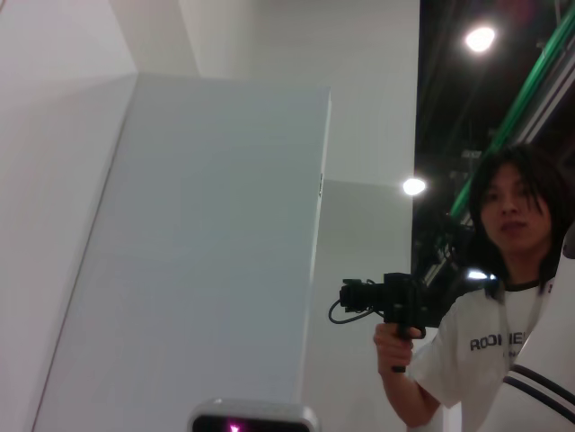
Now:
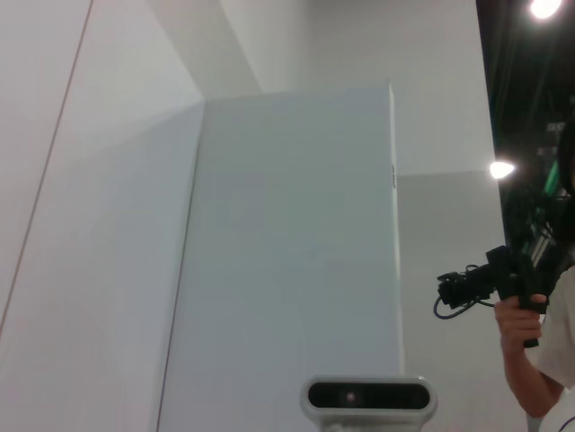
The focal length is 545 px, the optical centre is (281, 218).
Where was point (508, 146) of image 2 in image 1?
[425, 165]
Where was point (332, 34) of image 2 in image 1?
[278, 26]
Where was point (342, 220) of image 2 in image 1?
[263, 220]
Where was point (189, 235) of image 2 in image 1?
[100, 212]
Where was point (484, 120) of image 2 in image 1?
[409, 138]
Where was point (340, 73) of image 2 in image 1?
[281, 67]
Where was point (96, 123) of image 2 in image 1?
[14, 80]
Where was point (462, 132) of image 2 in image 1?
[387, 147]
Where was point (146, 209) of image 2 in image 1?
[57, 179]
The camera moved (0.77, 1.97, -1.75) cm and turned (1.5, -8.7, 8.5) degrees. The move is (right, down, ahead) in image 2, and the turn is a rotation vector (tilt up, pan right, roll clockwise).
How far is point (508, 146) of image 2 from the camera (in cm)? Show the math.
In image 1: (425, 165)
Lens distortion: small
Corrected for the turn = (425, 165) rotated by (-1.5, 8.7, -8.5) degrees = (508, 149)
Shift in y = 149 − 146 = 3 px, too small to triangulate
Estimated depth ≈ 410.6 cm
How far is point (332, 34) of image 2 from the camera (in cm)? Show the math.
In image 1: (278, 26)
Lens distortion: small
Corrected for the turn = (278, 26) rotated by (-1.5, 8.7, -8.5) degrees = (333, 37)
Shift in y = 37 − 34 = 3 px, too small to triangulate
Estimated depth ≈ 245.7 cm
